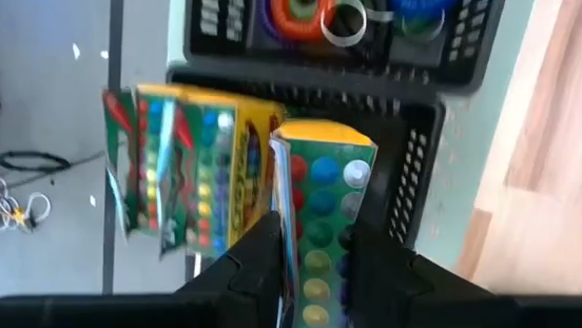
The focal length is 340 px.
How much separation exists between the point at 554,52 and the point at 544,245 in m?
0.181

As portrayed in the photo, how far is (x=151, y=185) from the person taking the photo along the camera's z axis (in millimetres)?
154

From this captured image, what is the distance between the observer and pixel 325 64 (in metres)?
0.198

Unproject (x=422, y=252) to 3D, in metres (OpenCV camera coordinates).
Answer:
(0.086, 0.058, 0.225)

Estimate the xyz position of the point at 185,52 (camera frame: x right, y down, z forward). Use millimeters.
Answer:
(-62, -65, 198)

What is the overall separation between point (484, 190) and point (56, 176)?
202.0 centimetres

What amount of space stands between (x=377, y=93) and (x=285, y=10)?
0.272ft

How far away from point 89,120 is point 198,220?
5.713 ft

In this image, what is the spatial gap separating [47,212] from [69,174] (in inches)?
12.49

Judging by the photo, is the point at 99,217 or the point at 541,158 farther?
the point at 99,217

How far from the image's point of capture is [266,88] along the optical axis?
19.2 centimetres

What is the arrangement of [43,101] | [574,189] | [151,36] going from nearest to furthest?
[574,189] → [151,36] → [43,101]

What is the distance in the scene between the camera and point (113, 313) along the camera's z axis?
1.33 inches

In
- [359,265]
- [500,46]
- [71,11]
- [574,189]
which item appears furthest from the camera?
[71,11]

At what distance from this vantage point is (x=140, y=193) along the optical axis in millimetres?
157

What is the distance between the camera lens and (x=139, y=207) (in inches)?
6.23

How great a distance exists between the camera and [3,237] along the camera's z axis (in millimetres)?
2017

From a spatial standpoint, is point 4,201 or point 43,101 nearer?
point 43,101

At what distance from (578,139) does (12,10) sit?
2.241m

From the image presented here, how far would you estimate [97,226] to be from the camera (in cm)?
172.8

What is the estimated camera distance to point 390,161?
8.71 inches

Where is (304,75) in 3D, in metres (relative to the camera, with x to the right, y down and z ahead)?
(0.007, -0.046, 0.177)

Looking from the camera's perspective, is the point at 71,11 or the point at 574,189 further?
the point at 71,11
